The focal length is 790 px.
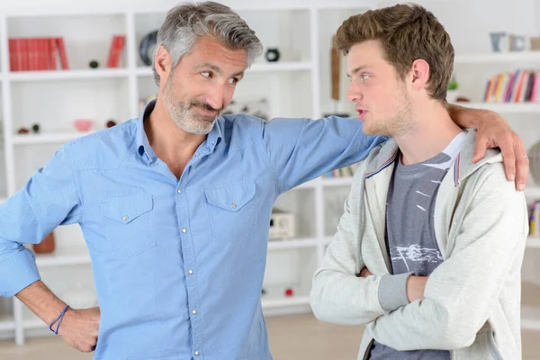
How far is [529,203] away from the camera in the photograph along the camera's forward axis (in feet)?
21.0

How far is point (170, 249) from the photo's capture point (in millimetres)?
2143

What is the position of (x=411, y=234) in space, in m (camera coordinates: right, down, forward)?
(0.33, 0.13, 1.84)

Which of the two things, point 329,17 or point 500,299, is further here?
point 329,17

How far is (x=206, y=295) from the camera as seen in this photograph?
214 centimetres

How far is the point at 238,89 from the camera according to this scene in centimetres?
579

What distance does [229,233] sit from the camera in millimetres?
2180

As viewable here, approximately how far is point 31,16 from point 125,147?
3439 mm

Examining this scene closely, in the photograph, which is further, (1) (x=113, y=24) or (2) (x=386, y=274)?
(1) (x=113, y=24)

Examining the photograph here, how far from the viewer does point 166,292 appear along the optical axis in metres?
2.13

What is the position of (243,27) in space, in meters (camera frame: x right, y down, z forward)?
(-0.07, -0.42, 2.17)

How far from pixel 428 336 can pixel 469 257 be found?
19cm

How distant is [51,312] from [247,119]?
799 mm

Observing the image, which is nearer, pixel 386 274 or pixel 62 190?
pixel 386 274

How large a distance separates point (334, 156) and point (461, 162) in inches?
24.1

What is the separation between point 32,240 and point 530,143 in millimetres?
5069

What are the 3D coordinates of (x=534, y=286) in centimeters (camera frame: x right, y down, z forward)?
(216, 87, 643)

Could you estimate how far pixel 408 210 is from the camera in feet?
6.09

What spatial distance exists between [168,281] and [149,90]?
3.71 meters

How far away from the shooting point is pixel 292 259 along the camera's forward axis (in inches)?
237

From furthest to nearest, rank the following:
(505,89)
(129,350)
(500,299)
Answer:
(505,89), (129,350), (500,299)

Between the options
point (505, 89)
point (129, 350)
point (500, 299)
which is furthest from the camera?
point (505, 89)

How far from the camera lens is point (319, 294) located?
1.92 m
